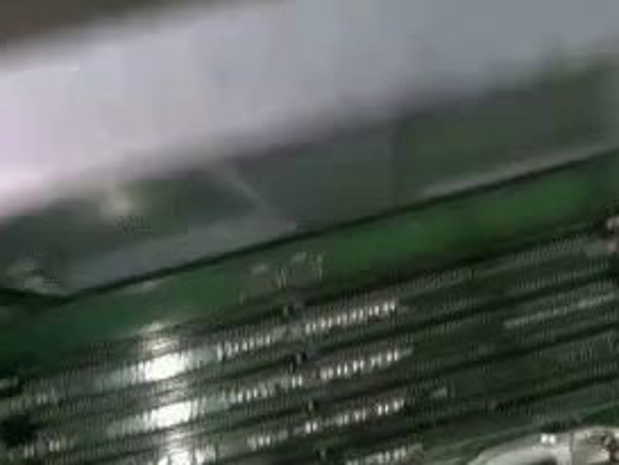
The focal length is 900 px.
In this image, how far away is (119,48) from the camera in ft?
0.140

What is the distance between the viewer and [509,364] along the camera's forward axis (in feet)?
0.609

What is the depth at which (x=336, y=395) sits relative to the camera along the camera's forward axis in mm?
189

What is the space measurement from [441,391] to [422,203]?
0.131 feet

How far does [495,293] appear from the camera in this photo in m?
0.187

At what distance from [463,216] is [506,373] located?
0.113 feet

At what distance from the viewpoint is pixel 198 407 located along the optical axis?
0.192 meters

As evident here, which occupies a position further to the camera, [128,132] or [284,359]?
[284,359]

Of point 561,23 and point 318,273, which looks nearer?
point 561,23

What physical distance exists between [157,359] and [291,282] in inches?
1.29

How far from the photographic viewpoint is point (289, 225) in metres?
0.186

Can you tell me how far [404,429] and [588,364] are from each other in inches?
1.63

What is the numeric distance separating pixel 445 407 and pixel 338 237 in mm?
43

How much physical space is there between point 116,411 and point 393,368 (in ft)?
0.195

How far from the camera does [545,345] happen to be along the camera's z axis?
0.185 metres

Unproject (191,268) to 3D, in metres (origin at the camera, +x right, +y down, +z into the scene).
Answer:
(-0.025, 0.008, 0.194)

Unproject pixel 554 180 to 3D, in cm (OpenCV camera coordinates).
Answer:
(5.2, -1.1, 18.7)

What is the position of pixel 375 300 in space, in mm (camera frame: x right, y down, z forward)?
(14, 15, 189)

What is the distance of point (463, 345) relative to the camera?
18.7 cm

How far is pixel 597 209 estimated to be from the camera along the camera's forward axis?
186 mm

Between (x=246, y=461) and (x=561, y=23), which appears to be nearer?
(x=561, y=23)
